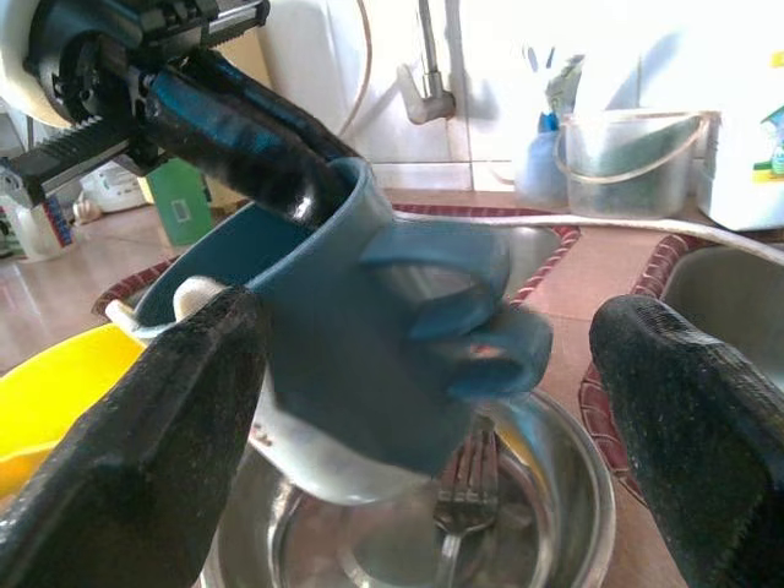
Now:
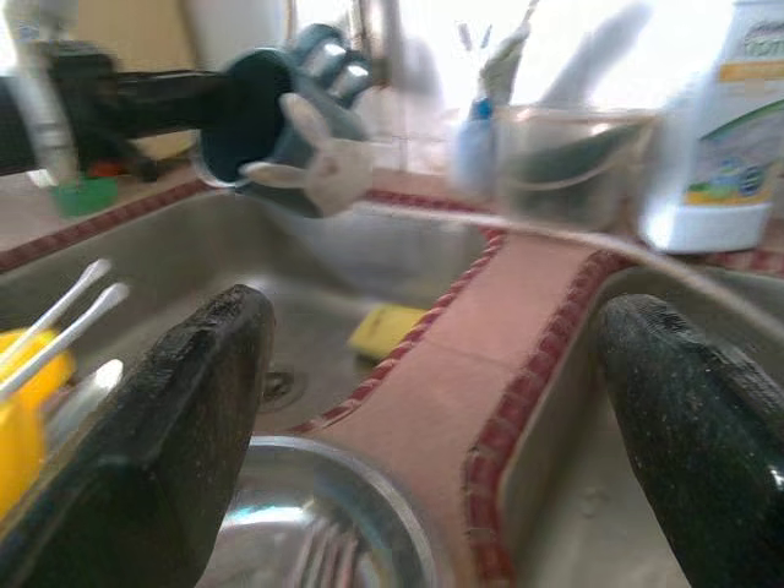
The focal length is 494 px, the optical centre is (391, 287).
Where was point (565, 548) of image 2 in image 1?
hidden
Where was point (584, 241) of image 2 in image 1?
[656, 228]
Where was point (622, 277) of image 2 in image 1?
[697, 256]
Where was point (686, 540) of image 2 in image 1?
on the gripper
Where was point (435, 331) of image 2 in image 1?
[530, 302]
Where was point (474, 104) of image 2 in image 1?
[542, 118]
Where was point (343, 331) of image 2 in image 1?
hidden
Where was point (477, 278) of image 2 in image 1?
[558, 265]
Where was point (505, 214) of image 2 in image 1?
[577, 212]
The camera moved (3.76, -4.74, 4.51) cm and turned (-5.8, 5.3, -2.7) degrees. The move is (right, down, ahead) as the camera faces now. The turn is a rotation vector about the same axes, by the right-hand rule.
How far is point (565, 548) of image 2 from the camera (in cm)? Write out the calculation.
Same point in image 1: hidden, so can't triangulate
Depth by eye ≈ 34.3 cm
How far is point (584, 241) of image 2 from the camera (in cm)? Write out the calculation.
Same point in image 1: (656, 228)
Lens distortion: small
Without the rotation = (656, 228) rotated by (5.8, -5.3, 2.7) degrees = (607, 191)
Parallax in y = 191 - 241 = -50 px
Pixels from centre = 191 - 287 = -96 px
Depth = (focal length · move down - pixels from centre · move ahead) / parallax = (494 · (-4.74) - (-96) · 4.51) / (-50) = (-2341.56 - (-432.96)) / (-50) = -1908.6 / (-50) = 38.2 cm
